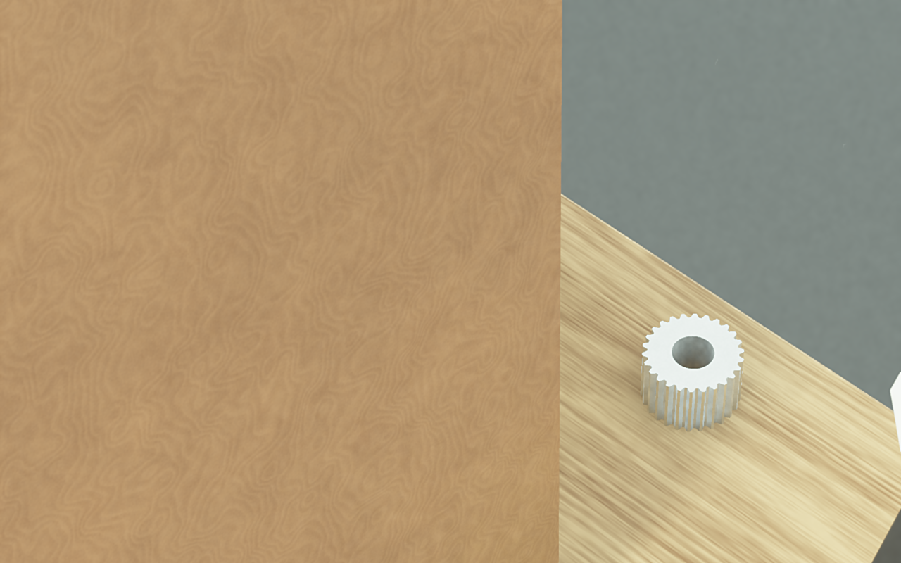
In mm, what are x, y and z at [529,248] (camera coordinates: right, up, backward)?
(20, 8, -655)

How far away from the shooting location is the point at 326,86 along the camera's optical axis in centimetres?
54.5

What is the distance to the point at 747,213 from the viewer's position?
1.757 m

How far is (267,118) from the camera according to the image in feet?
1.751

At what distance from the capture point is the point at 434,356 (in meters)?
0.646

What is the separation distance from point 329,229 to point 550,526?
0.207m

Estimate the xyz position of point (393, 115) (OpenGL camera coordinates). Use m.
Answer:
(-0.013, 0.037, -0.572)

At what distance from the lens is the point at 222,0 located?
1.643 feet

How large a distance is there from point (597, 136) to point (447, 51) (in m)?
1.239

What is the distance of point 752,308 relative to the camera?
1.701 m

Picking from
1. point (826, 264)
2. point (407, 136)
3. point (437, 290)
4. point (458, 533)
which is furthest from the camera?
point (826, 264)

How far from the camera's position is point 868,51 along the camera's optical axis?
185.7cm

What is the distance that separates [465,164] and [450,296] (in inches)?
1.66

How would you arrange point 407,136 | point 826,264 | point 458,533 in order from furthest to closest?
point 826,264 → point 458,533 → point 407,136

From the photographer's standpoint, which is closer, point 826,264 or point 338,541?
point 338,541

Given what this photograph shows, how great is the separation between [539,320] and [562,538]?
0.553 ft

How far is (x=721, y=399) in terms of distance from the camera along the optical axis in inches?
33.50

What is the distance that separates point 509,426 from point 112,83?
23.9 cm

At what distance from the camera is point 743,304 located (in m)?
1.704

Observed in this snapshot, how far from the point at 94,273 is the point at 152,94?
4.0cm

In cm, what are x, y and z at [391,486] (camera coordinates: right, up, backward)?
(-1.5, -5.3, -66.4)

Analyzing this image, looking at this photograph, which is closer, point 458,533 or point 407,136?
point 407,136
